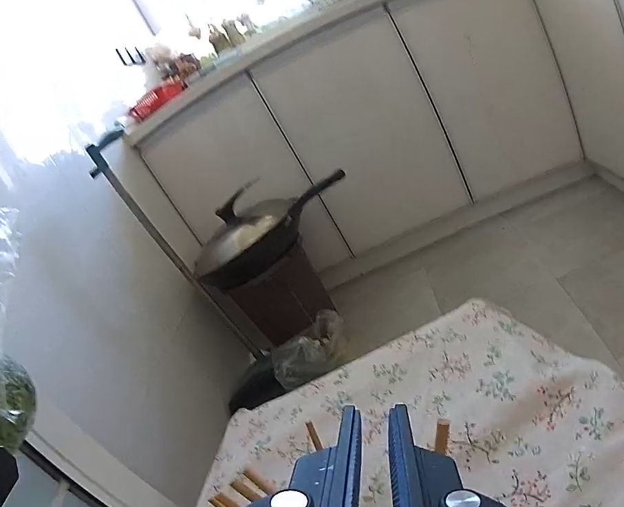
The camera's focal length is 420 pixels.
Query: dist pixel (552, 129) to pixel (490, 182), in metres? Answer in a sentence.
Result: Measured point to point, pixel (552, 129) and pixel (490, 182) are 0.260m apart.
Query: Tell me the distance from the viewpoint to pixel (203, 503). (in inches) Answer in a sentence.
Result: Looking through the camera, pixel (203, 503) is about 20.7in away.
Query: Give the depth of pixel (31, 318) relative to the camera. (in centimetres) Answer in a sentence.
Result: The estimated depth of pixel (31, 318) from the camera is 61.1cm.
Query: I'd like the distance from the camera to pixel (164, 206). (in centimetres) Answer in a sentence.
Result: Pixel (164, 206) lies at roughly 121.7cm from the camera.
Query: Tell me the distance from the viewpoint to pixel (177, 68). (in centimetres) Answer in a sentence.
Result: Seen from the camera, pixel (177, 68) lies at a depth of 156.3cm.
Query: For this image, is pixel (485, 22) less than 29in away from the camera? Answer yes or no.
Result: No.
